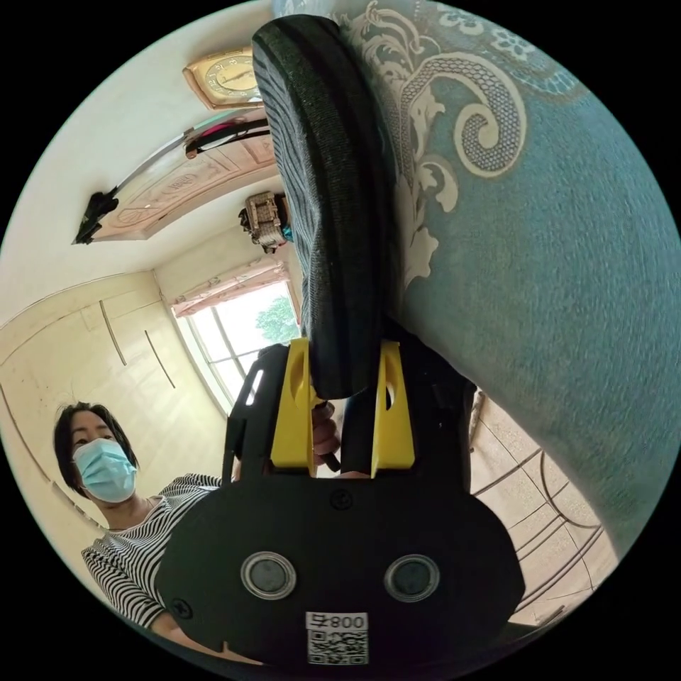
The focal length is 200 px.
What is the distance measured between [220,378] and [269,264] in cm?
253.6

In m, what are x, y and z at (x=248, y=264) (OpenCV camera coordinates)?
(-1.312, -1.217, 2.597)

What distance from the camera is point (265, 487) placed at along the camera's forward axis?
4.6 cm

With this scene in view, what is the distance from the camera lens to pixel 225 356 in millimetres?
3479

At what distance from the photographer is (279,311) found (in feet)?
10.357

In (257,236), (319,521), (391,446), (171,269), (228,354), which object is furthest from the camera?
(228,354)

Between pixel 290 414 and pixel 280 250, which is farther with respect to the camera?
pixel 280 250

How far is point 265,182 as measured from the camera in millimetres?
1449

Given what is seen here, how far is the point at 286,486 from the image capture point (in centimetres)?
4.7

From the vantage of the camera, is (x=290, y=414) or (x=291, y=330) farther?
(x=291, y=330)

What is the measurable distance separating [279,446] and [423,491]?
0.162 feet

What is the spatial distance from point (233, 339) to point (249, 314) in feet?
1.990

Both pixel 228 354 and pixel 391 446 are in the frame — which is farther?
pixel 228 354

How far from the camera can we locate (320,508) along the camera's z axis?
0.140 feet

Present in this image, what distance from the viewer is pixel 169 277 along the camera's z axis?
2.546 meters

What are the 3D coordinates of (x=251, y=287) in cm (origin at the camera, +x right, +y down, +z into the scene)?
(-129.1, -89.2, 272.1)

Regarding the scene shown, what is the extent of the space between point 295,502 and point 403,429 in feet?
0.147

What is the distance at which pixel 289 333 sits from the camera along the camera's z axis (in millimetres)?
3369

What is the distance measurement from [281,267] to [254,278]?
17.99 inches

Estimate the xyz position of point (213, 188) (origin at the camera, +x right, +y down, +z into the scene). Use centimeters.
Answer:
(-121.1, -153.6, 132.7)

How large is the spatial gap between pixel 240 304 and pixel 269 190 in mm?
1903

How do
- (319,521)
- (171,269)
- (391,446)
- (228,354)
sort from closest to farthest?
(319,521) → (391,446) → (171,269) → (228,354)

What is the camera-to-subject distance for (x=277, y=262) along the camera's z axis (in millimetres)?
2603
